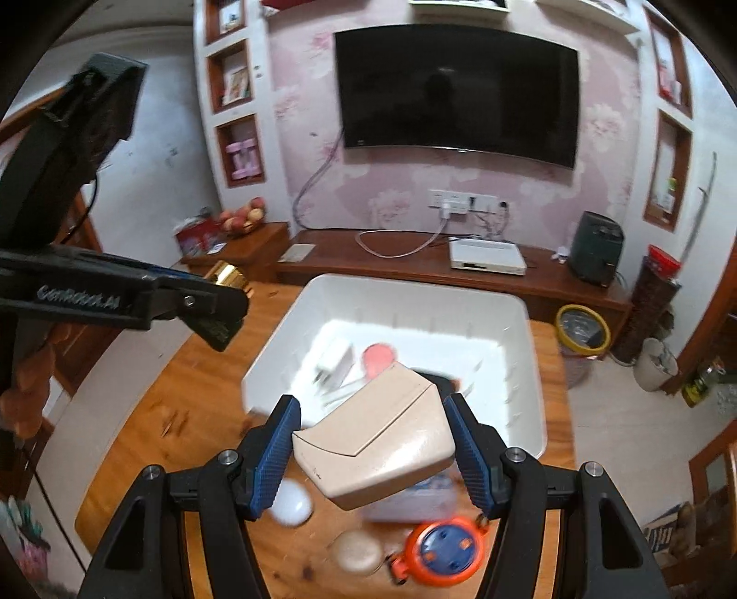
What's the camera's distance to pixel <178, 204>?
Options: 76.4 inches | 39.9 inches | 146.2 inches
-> 76.4 inches
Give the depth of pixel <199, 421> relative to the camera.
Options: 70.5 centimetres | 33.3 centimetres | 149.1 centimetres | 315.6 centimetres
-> 33.3 centimetres
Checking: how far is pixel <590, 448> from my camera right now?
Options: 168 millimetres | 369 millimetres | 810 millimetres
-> 810 millimetres
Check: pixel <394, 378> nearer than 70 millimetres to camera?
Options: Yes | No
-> No
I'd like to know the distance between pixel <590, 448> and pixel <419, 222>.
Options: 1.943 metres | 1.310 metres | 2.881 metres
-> 1.310 metres
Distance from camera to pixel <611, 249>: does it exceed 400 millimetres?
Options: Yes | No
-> Yes
